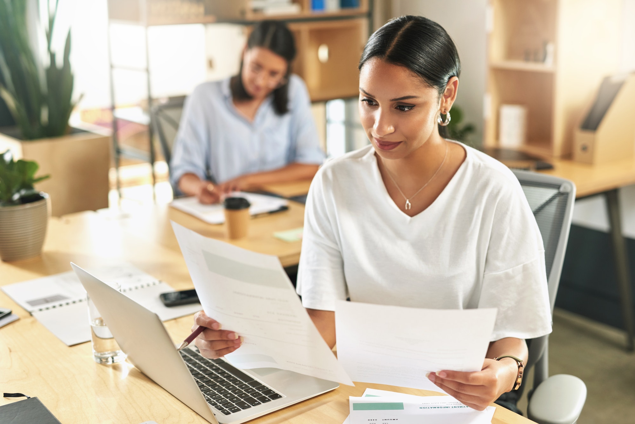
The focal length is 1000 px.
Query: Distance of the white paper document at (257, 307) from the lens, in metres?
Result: 1.33
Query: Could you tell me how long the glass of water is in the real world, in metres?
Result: 0.12
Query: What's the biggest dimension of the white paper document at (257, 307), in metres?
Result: 0.32
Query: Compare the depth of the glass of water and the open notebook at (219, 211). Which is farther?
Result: open notebook
